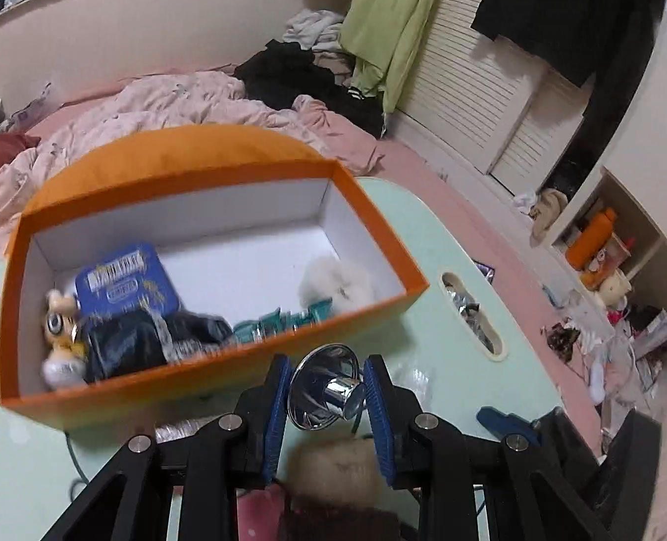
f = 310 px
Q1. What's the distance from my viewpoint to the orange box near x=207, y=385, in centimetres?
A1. 13.4

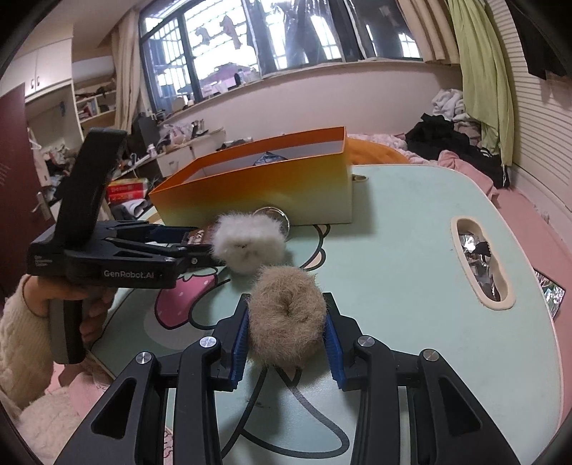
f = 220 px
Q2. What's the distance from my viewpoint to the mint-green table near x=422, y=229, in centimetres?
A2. 16.4

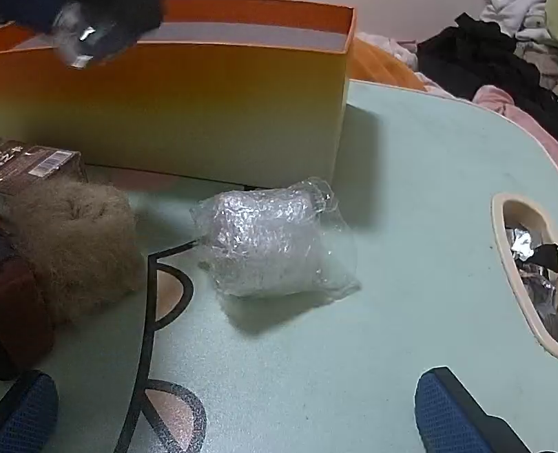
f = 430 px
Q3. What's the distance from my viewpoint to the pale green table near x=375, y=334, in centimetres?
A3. 13.2

